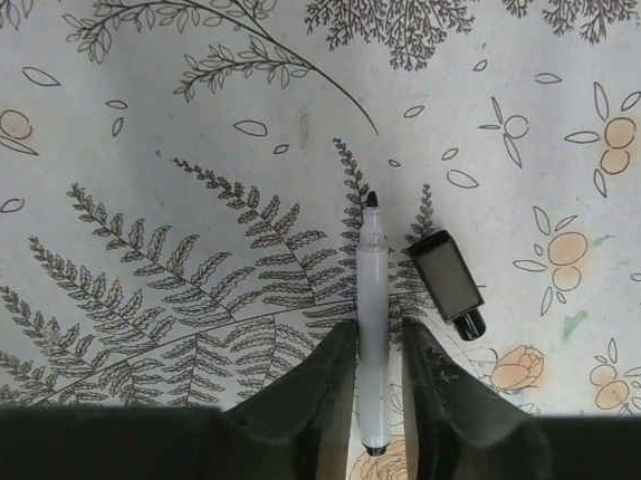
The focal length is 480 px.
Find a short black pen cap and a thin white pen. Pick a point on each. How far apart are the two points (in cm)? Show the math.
Short black pen cap: pixel (434, 251), depth ≈ 13.9 cm
Thin white pen: pixel (372, 240), depth ≈ 13.7 cm
Difference in the image plane ≈ 1.8 cm
Depth difference = 13.9 - 13.7 = 0.2 cm
Straight-line distance = √(difference in the image plane² + depth difference²) = √(1.8² + 0.2²) = 1.8 cm
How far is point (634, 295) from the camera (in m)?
0.158
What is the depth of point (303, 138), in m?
0.129
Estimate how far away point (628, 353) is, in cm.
16.5
